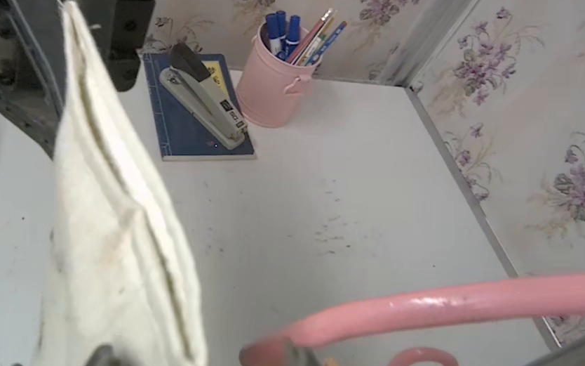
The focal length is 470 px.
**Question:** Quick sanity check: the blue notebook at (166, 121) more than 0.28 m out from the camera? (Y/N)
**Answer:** Y.

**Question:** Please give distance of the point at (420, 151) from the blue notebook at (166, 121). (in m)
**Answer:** 0.413 m.

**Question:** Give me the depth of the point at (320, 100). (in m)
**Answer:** 0.782 m.

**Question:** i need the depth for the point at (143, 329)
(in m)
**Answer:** 0.088 m.

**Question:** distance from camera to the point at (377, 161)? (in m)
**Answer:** 0.752 m.

